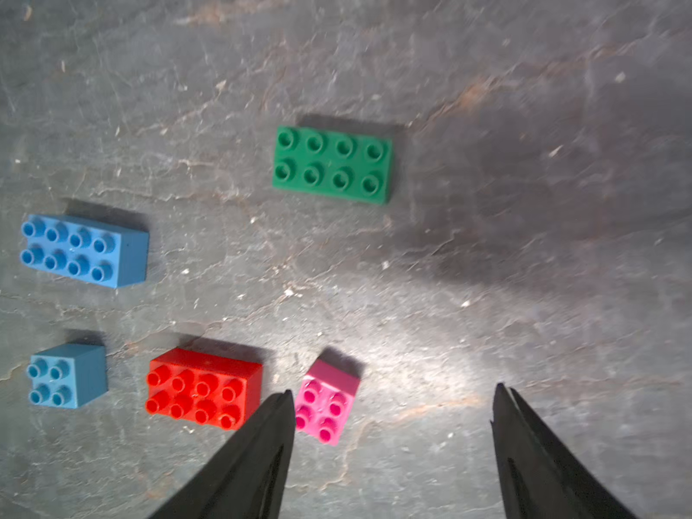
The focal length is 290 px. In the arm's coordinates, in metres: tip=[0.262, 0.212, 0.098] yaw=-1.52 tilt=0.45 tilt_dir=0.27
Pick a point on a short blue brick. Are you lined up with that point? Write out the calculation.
Short blue brick: pixel (67, 375)
Spot straight below the gripper: (412, 336)
Offset right in the picture ~ -0.220 m
Offset up in the picture ~ -0.027 m
Picture right, in the arm's axes = (cos(yaw), sin(yaw)) = (cos(-1.52), sin(-1.52)) = (0.051, -0.999)
Picture up, in the arm's axes = (-sin(yaw), cos(yaw)) = (0.999, 0.051)
Move = offset right * picture right + offset up * picture up = -0.220 * (0.051, -0.999) + (-0.027) * (0.999, 0.051) = (-0.038, 0.218) m
Target = tip + move = (0.262, 0.212) + (-0.038, 0.218) = (0.224, 0.430) m
Length of the move = sqrt((-0.038)**2 + 0.218**2) = 0.221 m
Lined up (within 0.02 m)? 0.221 >= 0.02, so no
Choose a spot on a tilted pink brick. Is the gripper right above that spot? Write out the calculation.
Tilted pink brick: pixel (327, 406)
Spot straight below the gripper: (412, 336)
Offset right in the picture ~ -0.047 m
Offset up in the picture ~ -0.034 m
Picture right, in the arm's axes = (cos(yaw), sin(yaw)) = (cos(-1.52), sin(-1.52)) = (0.051, -0.999)
Picture up, in the arm's axes = (-sin(yaw), cos(yaw)) = (0.999, 0.051)
Move = offset right * picture right + offset up * picture up = -0.047 * (0.051, -0.999) + (-0.034) * (0.999, 0.051) = (-0.036, 0.045) m
Target = tip + move = (0.262, 0.212) + (-0.036, 0.045) = (0.226, 0.257) m
Length of the move = sqrt((-0.036)**2 + 0.045**2) = 0.058 m
Lined up (within 0.02 m)? 0.058 >= 0.02, so no
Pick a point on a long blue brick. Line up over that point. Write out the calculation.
Long blue brick: pixel (84, 250)
Spot straight below the gripper: (412, 336)
Offset right in the picture ~ -0.199 m
Offset up in the picture ~ 0.048 m
Picture right, in the arm's axes = (cos(yaw), sin(yaw)) = (cos(-1.52), sin(-1.52)) = (0.051, -0.999)
Picture up, in the arm's axes = (-sin(yaw), cos(yaw)) = (0.999, 0.051)
Move = offset right * picture right + offset up * picture up = -0.199 * (0.051, -0.999) + 0.048 * (0.999, 0.051) = (0.038, 0.201) m
Target = tip + move = (0.262, 0.212) + (0.038, 0.201) = (0.300, 0.413) m
Length of the move = sqrt(0.038**2 + 0.201**2) = 0.205 m
Lined up before the move (within 0.02 m)? 0.205 >= 0.02, so no
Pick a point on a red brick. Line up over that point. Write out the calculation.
Red brick: pixel (203, 389)
Spot straight below the gripper: (412, 336)
Offset right in the picture ~ -0.126 m
Offset up in the picture ~ -0.031 m
Picture right, in the arm's axes = (cos(yaw), sin(yaw)) = (cos(-1.52), sin(-1.52)) = (0.051, -0.999)
Picture up, in the arm's axes = (-sin(yaw), cos(yaw)) = (0.999, 0.051)
Move = offset right * picture right + offset up * picture up = -0.126 * (0.051, -0.999) + (-0.031) * (0.999, 0.051) = (-0.037, 0.124) m
Target = tip + move = (0.262, 0.212) + (-0.037, 0.124) = (0.225, 0.336) m
Length of the move = sqrt((-0.037)**2 + 0.124**2) = 0.129 m
Lined up before the move (within 0.02 m)? 0.129 >= 0.02, so no
